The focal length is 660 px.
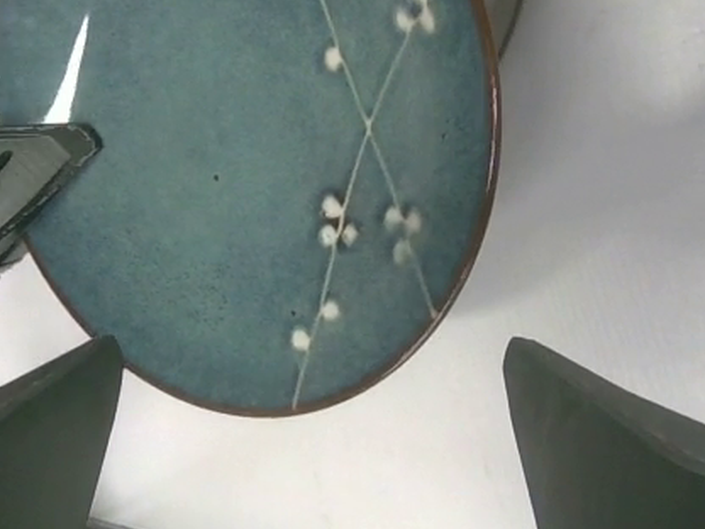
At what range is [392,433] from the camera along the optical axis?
355mm

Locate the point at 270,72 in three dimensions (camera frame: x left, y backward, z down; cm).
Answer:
(2.8, -22.1, -6.4)

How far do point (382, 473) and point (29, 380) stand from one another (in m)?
0.286

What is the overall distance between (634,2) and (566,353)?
134 millimetres

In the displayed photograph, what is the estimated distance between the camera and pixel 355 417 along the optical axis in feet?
1.215

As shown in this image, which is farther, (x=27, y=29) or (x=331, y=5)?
(x=27, y=29)

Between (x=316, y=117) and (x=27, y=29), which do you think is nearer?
(x=316, y=117)

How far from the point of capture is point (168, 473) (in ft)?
1.735

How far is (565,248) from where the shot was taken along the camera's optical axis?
0.874 ft

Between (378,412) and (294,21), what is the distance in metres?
0.218

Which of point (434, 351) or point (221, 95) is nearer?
point (221, 95)

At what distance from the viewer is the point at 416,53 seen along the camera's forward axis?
0.188 meters

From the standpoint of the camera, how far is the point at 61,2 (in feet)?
0.810

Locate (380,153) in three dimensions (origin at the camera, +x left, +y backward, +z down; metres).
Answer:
(-0.008, -0.206, -0.034)

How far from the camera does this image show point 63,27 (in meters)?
0.251

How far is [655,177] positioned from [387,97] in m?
0.106

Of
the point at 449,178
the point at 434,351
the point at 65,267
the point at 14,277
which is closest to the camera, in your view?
the point at 449,178

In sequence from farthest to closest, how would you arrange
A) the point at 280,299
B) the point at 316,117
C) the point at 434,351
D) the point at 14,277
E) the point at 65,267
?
the point at 14,277 → the point at 434,351 → the point at 65,267 → the point at 280,299 → the point at 316,117

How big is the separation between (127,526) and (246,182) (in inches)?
19.37

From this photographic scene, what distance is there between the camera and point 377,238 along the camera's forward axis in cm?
21.3

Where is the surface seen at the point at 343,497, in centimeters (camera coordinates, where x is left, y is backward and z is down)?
(0.6, -39.5, 14.0)

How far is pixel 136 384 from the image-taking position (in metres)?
0.525

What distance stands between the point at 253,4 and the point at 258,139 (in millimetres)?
44
